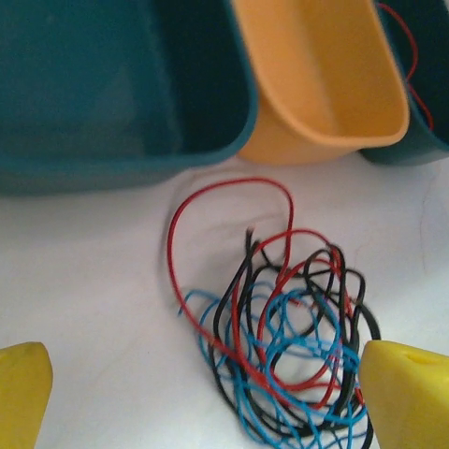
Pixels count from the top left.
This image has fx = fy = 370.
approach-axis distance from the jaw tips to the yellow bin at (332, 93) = 282mm
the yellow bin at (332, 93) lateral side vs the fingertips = right
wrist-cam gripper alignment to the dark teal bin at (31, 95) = left by 93mm and up by 49mm
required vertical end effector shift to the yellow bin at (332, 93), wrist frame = up by 35mm
